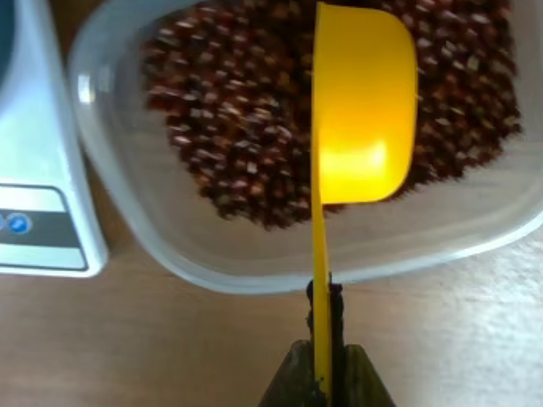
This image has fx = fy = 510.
From the camera, how far is the surface at <97, 404>? Answer in inches. Format: JSON
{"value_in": 14.5}
Range to the surface at <33, 177>? Answer in inches. Format: JSON
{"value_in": 9.9}
camera to the surface at <520, 279> distance pls
Answer in inches. Format: JSON
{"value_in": 10.4}
depth of the surface at <60, 204>
Answer in inches. Format: JSON
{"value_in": 10.1}
